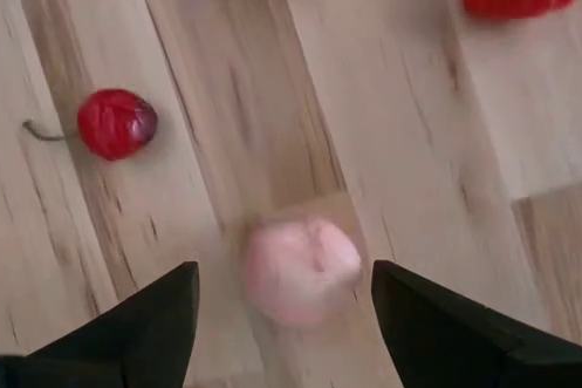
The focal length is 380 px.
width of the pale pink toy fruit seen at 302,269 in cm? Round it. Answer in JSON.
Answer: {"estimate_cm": 3}
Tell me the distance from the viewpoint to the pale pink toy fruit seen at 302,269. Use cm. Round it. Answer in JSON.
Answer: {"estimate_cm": 10}
